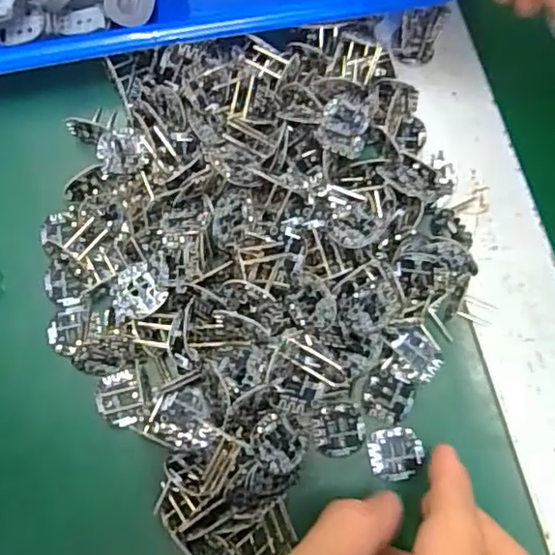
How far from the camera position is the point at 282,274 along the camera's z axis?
0.27 meters

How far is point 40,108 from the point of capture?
31.7 cm

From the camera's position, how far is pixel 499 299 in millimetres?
303

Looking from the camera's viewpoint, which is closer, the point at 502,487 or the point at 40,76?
the point at 502,487

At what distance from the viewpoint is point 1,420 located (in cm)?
28.9

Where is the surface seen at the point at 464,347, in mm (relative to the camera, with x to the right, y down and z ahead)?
(86, 32, 297)

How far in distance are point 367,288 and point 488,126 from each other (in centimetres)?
11.7

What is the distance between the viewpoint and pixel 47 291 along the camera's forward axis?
0.29 m

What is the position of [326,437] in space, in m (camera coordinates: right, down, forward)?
(0.022, 0.070, 0.286)

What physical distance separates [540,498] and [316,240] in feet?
0.49

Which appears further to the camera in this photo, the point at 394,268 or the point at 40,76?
the point at 40,76

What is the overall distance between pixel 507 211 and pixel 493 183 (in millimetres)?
16

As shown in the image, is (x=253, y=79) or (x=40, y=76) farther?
(x=40, y=76)

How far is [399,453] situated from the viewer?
0.944 ft

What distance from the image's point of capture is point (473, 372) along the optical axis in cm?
29.6

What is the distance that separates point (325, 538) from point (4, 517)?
0.484 ft

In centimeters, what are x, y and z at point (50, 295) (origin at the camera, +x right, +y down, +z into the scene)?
(-10.7, 0.8, 29.5)

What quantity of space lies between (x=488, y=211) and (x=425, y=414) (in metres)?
0.10

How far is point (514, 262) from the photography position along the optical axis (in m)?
0.31

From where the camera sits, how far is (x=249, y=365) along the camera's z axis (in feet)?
0.86

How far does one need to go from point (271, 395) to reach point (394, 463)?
66mm
